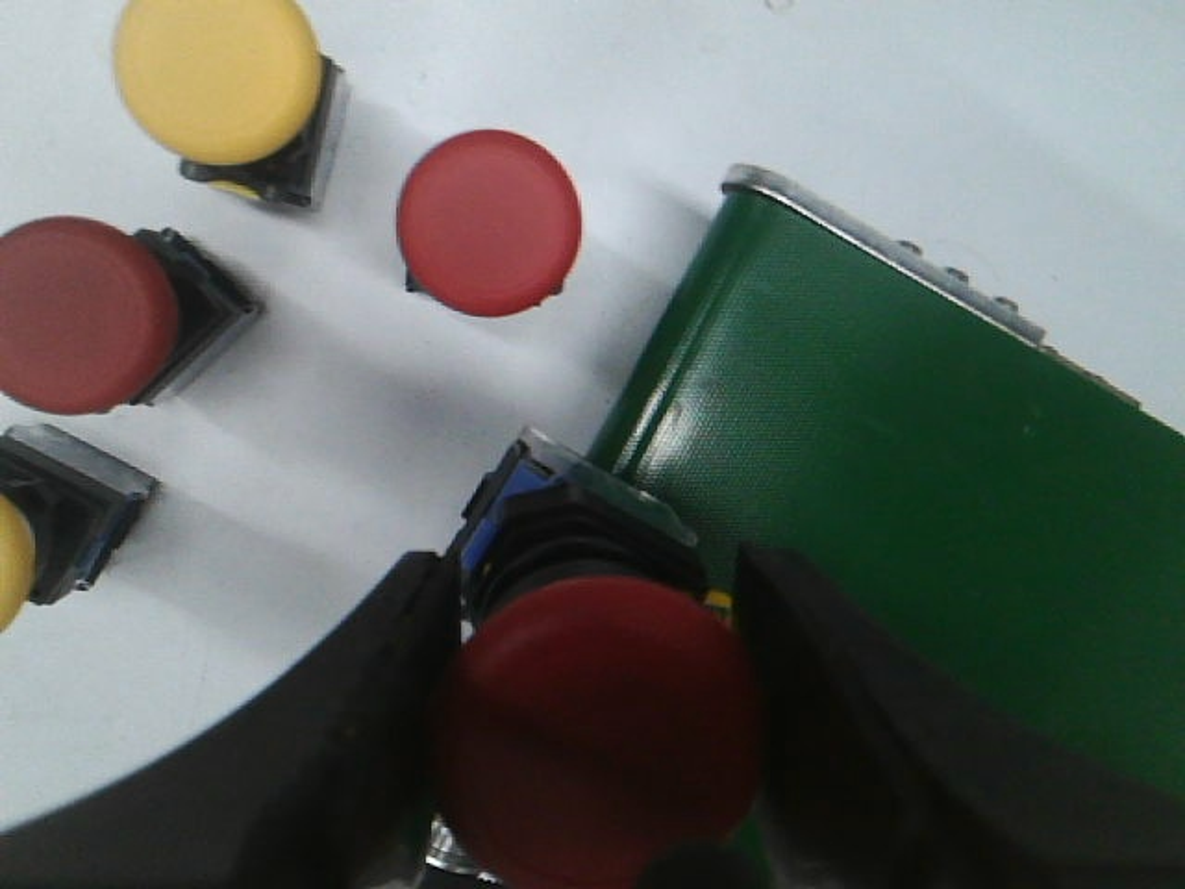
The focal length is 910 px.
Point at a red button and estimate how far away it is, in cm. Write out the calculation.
Position in the image: (87, 304)
Endpoints: (88, 219), (88, 412)
Apparent size = 412 - 219 = 193 px
True size ~ 3.7 cm
Distance = focal length * true size / apparent size = 910 * 3.7 / 193 = 17.4 cm
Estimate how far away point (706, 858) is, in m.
0.07
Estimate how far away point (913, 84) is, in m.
0.28
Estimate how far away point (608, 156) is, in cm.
26.4
